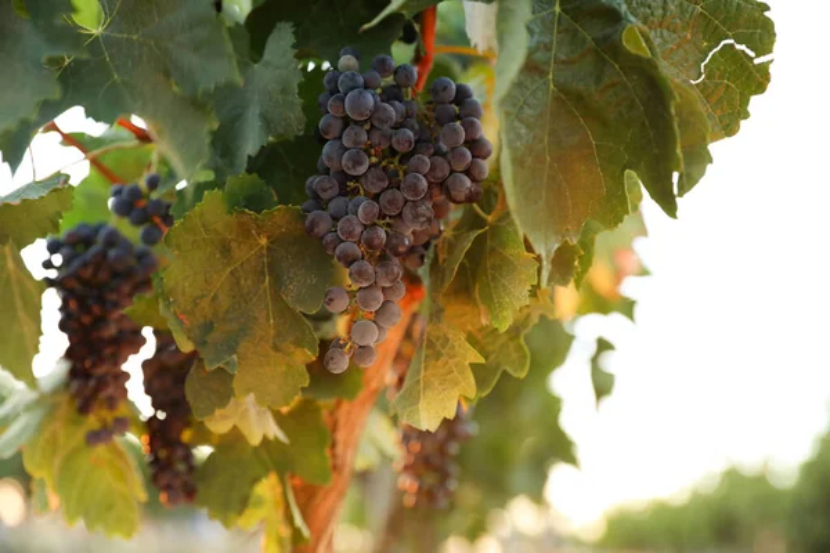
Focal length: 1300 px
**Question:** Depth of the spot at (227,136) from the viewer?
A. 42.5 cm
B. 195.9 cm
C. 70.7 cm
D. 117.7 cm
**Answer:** C

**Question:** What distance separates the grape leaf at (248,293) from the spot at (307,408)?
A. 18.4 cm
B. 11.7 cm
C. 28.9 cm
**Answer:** A

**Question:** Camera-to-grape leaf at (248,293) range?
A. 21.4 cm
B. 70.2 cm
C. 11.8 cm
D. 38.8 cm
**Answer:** B

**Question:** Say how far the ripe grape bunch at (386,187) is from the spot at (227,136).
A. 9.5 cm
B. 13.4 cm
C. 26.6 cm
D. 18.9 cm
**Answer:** A

